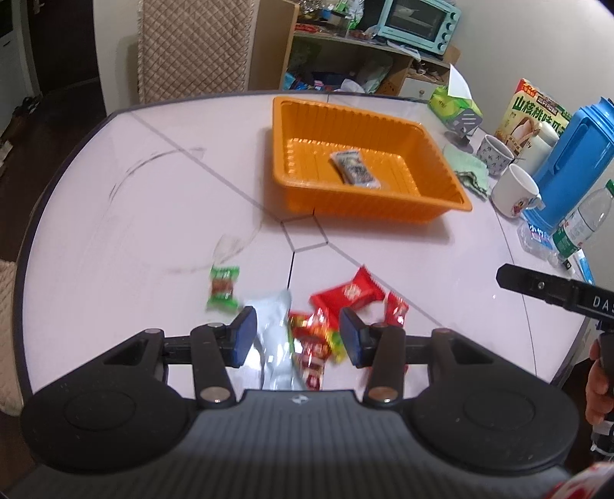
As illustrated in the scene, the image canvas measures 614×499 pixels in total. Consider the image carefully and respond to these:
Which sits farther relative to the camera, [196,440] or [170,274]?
[170,274]

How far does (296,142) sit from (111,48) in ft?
3.750

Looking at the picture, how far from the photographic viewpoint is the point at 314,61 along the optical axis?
4.179ft

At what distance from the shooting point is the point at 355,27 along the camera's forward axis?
1.040m

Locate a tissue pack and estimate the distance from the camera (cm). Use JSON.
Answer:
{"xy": [453, 103], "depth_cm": 62.0}

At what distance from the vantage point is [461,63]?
3.495ft

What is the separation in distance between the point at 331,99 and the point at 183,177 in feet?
1.317

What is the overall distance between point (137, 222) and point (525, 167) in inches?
31.90

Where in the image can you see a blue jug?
(571, 161)

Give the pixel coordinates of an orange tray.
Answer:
(441, 200)

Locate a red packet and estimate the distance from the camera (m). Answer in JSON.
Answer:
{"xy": [347, 293], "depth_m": 0.280}

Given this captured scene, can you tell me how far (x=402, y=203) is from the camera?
0.351 metres

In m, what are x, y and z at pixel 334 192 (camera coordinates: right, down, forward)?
(0.040, -0.058, 0.328)

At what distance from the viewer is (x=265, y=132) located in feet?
1.524

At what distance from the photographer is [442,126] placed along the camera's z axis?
659 mm

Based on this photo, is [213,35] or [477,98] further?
[477,98]

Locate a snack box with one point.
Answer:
[537, 111]

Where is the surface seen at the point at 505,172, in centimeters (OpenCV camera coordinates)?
(40.8, -13.9, 44.8)

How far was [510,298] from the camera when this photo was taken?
1.168 feet

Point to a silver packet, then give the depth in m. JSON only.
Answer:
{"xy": [274, 338], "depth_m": 0.242}

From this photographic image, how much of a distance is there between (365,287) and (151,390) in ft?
0.820

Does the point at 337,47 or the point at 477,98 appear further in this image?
the point at 337,47

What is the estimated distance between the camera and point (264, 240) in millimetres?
333
